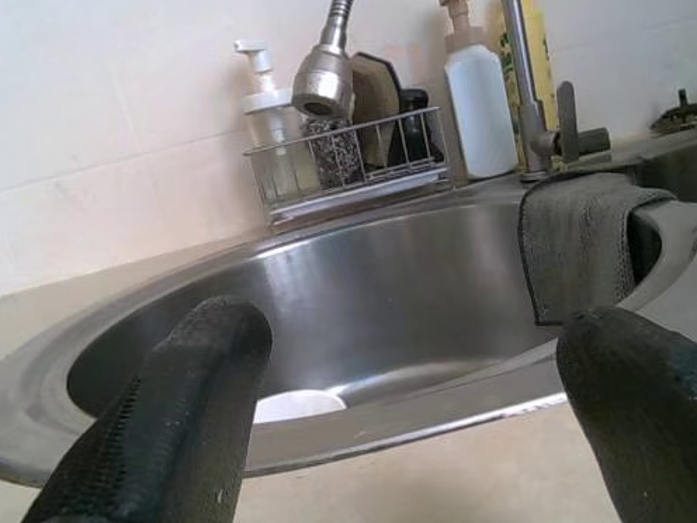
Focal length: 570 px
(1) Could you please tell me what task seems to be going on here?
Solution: The gripper seems to be working at a kitchen sink, perhaps about to handle something in it, though the exact task isn't clear.
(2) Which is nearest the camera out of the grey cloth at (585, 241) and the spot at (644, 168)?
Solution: The grey cloth at (585, 241)
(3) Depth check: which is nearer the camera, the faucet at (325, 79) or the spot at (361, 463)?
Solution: The spot at (361, 463)
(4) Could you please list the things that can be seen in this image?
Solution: There are a metal sink, a faucet, a grey cloth, a wire rack with sponges or scrubbers, a clear pump bottle, a white pump bottle, a yellow container, a white object in the sink and two dark gripper fingers.
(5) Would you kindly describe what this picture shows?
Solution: Two dark gripper fingers reach over a rounded stainless steel sink with a white object partly visible inside, a grey cloth draped over its edge, and a wire rack and bottles standing behind it against a pale tiled wall.
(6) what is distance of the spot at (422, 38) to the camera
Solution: Roughly 60.8 centimeters
